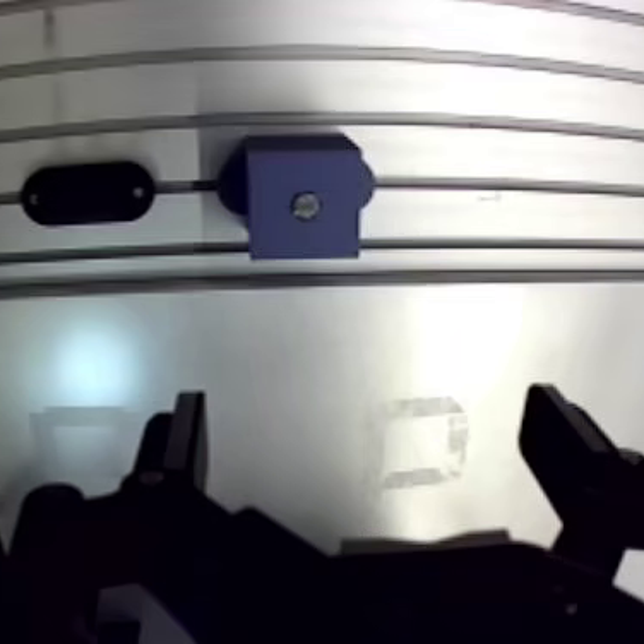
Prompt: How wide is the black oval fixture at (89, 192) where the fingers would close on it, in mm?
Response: About 44 millimetres.

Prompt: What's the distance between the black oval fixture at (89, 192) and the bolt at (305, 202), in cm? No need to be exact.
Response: approx 16 centimetres

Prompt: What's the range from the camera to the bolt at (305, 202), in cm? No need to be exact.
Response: Roughly 43 centimetres.

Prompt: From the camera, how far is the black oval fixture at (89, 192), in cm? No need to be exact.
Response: Roughly 47 centimetres.

